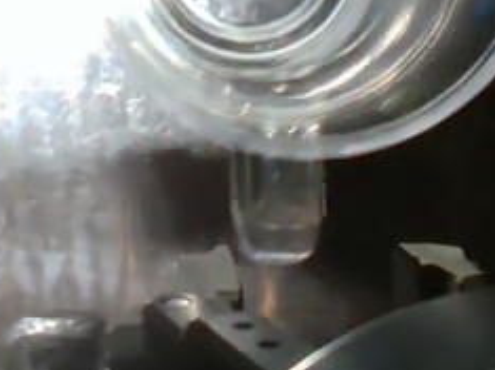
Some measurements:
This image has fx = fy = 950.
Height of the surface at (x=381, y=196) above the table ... 0.0 cm
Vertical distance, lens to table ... 31.2 cm
